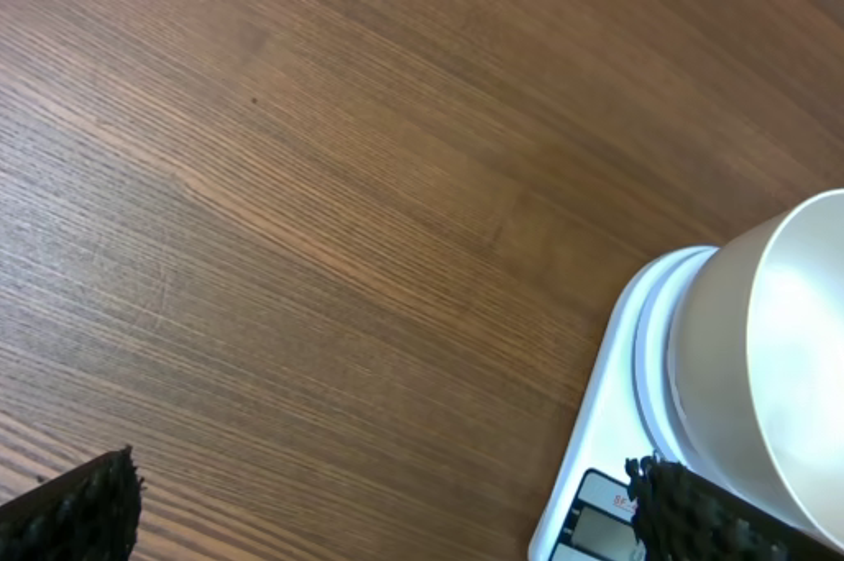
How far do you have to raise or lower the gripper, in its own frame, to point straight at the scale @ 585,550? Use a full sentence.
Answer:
The TCP, moving up or down in the tool frame to center on the scale @ 585,550, needs to go 6.5 in down.
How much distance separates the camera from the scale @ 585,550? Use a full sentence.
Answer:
The depth of the scale @ 585,550 is 10.7 in.
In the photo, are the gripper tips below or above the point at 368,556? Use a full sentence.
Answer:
The gripper tips appear above the point at 368,556 in the photo.
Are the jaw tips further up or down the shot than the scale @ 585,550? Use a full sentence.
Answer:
The jaw tips are further up in the shot.
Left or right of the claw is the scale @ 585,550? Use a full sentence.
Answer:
Relative to the end effector, the scale @ 585,550 falls on the right.
